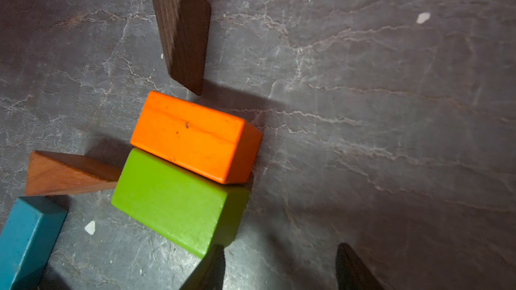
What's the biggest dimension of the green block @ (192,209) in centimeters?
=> 6.6 centimeters
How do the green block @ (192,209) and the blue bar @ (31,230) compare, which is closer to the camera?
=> The green block
